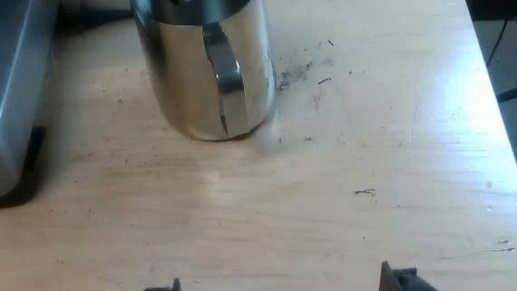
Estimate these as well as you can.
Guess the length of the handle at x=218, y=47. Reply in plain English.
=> Roughly 2.5 inches at its longest.
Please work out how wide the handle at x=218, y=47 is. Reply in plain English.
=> I'd say 0.5 inches.
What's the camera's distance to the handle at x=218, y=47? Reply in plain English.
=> Roughly 11.2 inches.
